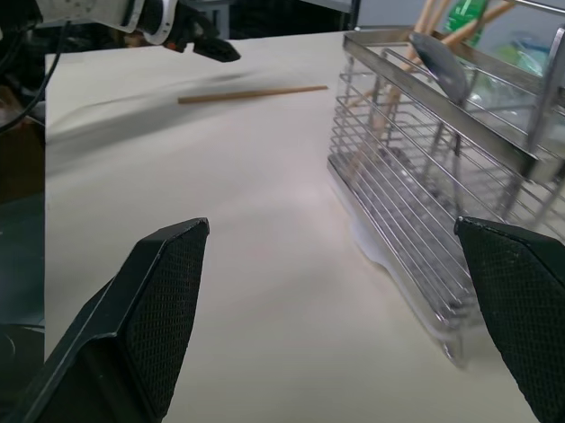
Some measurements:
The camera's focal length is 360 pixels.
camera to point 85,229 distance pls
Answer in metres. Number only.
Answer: 0.292
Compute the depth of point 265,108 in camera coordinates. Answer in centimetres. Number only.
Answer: 48.7
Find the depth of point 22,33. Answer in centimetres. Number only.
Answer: 34.5
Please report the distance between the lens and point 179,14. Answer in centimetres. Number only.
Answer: 44.3
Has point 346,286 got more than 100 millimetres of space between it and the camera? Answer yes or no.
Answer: yes
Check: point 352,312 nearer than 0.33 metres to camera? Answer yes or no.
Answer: yes
